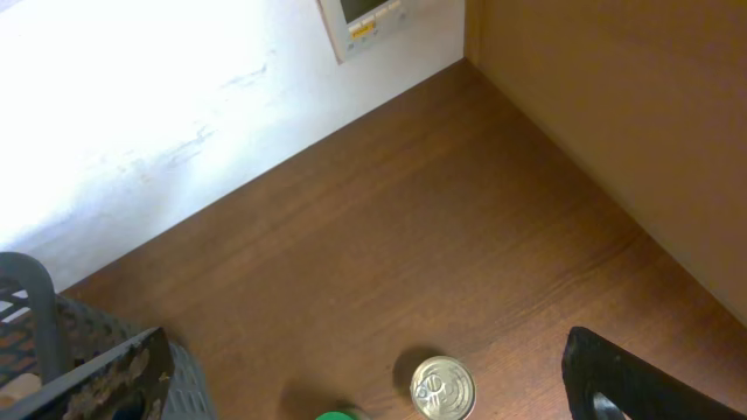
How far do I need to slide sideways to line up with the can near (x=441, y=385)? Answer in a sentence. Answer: With respect to the gripper tips, the lateral displacement of the can near (x=441, y=385) is 8.3 cm to the right.
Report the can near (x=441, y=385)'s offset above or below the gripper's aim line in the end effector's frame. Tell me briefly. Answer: Move the gripper 30.2 cm down.
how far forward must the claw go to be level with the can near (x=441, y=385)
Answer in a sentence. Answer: The forward offset of the can near (x=441, y=385) from the gripper's fingertips along the tool axis is 24.6 cm.
